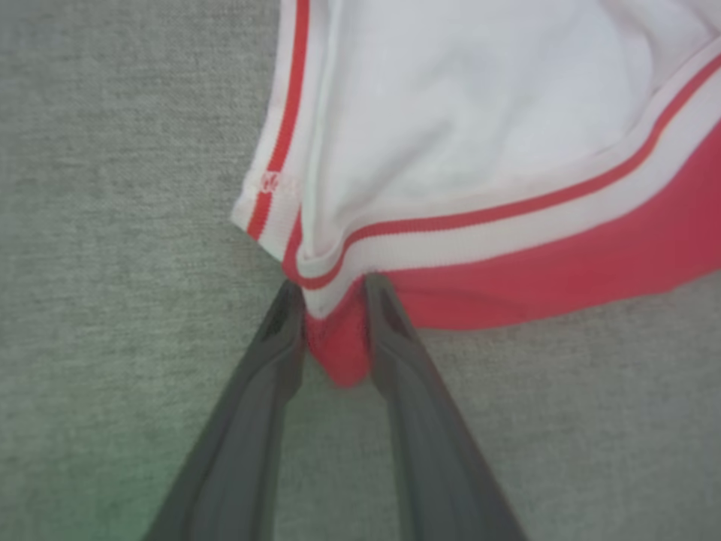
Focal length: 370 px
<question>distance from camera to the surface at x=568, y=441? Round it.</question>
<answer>About 4 inches</answer>
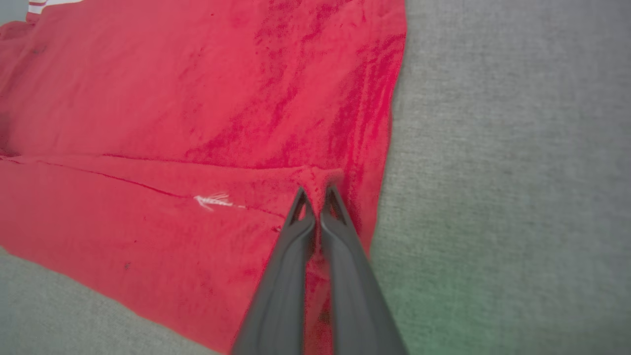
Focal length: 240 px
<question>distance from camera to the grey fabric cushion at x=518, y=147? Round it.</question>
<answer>About 4 inches</answer>
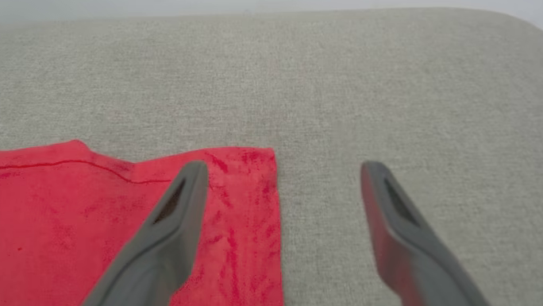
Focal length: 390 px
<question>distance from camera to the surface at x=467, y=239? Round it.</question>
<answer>About 8 inches</answer>
